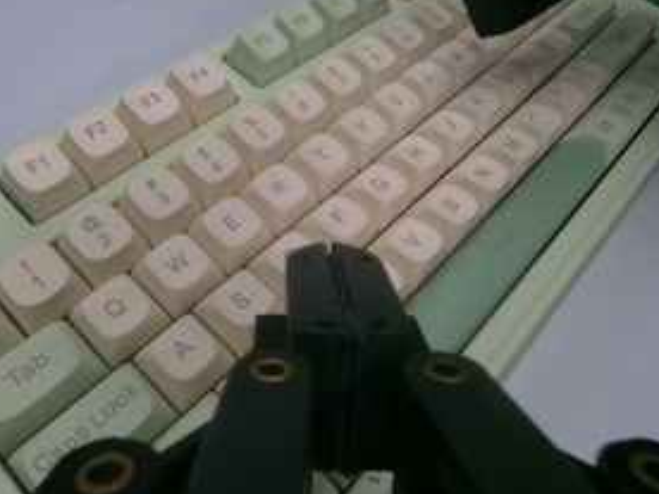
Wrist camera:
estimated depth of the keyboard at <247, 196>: 14.6cm.
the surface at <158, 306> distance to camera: 12.3cm.
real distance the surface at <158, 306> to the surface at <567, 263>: 11.9cm.
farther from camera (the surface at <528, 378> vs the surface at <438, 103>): The surface at <438, 103>.
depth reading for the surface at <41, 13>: 22.7cm.
